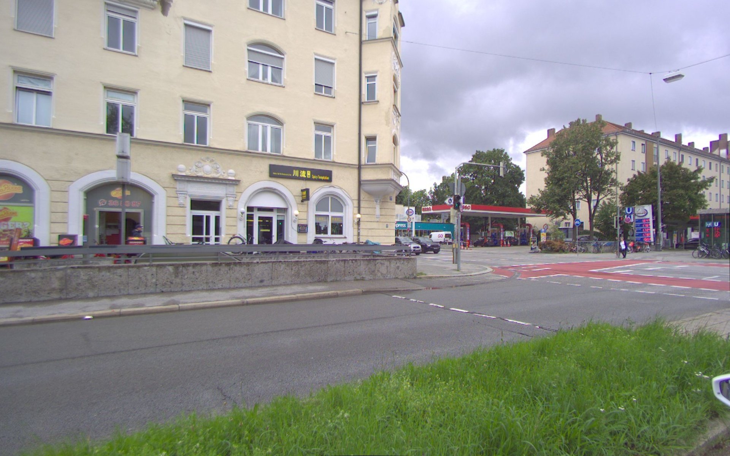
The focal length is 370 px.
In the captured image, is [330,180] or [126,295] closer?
[126,295]

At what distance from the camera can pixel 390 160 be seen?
2299cm

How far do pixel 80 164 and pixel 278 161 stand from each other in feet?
27.2

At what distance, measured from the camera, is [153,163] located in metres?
16.6

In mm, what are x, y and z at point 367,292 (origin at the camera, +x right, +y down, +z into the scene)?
(-18, 1622, 10228)

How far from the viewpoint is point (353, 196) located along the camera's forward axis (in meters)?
21.7

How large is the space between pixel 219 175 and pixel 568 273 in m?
16.0

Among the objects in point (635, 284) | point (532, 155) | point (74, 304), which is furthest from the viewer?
point (532, 155)

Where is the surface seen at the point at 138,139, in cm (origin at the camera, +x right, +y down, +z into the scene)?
(-992, -380, 1621)

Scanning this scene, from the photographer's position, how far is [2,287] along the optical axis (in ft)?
25.9

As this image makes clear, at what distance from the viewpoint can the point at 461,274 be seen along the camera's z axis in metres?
14.0

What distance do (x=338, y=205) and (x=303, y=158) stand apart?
324 cm

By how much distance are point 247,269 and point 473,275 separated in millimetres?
8051

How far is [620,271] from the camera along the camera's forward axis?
15.9 m

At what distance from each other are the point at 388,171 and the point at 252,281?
12.7 meters

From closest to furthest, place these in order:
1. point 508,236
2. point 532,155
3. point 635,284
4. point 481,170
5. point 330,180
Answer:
1. point 635,284
2. point 330,180
3. point 508,236
4. point 532,155
5. point 481,170

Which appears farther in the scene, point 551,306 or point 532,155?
point 532,155

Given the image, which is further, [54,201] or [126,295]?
[54,201]

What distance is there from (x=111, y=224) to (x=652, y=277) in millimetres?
25594

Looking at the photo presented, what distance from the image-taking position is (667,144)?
2483 inches

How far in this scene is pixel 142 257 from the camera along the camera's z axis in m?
9.52

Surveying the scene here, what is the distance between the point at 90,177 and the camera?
1539 centimetres

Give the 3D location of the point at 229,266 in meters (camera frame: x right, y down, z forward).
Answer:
(-3.78, 0.94, 10.25)
